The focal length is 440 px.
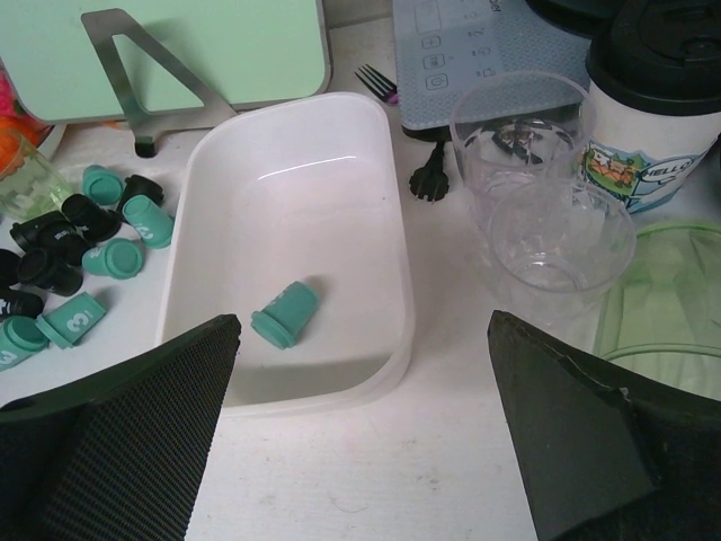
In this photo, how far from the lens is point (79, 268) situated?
1.341ft

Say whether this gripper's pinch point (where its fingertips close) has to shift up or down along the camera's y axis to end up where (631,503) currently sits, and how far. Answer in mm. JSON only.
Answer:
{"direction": "down", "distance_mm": 19}

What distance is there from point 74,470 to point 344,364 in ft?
0.794

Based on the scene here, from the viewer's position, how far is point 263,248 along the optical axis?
36.9 cm

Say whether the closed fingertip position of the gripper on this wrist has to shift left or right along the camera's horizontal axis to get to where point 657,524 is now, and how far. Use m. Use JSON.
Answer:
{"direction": "right", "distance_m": 0.051}

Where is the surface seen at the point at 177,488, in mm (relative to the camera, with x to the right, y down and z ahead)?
(-44, 51, 104)

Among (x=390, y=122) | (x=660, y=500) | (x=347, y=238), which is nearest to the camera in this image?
(x=660, y=500)

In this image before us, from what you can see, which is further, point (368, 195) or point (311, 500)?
point (368, 195)

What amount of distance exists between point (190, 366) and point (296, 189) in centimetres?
29.4

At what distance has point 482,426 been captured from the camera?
26.9 centimetres

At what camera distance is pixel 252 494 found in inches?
11.01

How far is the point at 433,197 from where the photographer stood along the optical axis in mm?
347

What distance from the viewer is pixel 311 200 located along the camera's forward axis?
15.01 inches

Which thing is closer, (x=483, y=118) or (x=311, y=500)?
(x=311, y=500)

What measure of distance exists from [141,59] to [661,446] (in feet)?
1.484

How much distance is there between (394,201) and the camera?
285mm

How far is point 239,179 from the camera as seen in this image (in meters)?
0.391

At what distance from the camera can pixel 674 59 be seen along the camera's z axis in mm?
215

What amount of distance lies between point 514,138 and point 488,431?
20.2cm

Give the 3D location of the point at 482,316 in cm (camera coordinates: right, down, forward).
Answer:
(8.2, 3.0, 30.4)

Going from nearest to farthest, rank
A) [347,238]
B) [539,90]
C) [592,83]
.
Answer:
[592,83] < [539,90] < [347,238]

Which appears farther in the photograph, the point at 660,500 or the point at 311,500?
the point at 311,500

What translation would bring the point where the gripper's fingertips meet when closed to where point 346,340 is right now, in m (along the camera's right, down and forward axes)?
(-0.007, 0.030, 0.166)

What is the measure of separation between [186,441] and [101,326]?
1.038 ft

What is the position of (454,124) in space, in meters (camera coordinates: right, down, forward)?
(0.056, -0.092, 0.273)

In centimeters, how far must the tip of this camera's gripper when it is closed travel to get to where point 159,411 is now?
6.7

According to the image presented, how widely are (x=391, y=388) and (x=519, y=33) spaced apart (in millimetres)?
300
